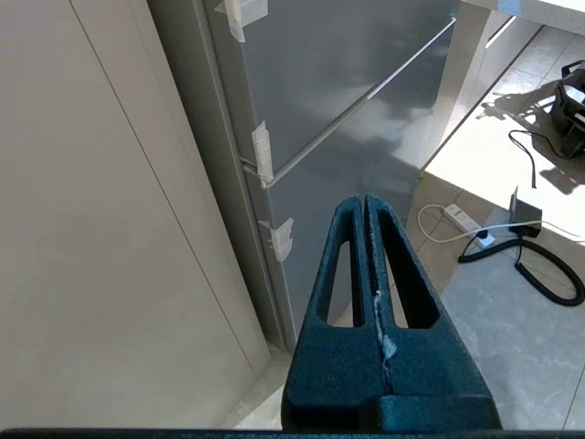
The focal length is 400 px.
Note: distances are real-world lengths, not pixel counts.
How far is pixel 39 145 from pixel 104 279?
179mm

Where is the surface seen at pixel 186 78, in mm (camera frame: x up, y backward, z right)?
(145, -424, -108)

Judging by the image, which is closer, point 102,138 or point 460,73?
point 102,138

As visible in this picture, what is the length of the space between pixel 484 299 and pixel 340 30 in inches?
40.64

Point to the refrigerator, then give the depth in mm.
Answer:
(328,80), 513 mm

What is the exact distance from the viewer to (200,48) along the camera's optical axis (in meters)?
0.381

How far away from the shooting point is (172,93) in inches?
16.97

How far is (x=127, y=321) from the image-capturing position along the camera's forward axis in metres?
0.532

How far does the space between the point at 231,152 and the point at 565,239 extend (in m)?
1.334

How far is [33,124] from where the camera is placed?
1.078 ft

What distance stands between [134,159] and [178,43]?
122 mm

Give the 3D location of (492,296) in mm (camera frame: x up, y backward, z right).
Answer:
(-244, -1216, 631)

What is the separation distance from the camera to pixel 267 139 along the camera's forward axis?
0.466 m

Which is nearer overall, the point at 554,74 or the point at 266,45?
the point at 266,45

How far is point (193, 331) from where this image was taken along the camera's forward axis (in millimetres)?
680

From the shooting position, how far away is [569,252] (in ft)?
4.231

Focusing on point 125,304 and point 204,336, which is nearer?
point 125,304

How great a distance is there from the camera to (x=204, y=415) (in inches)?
36.78
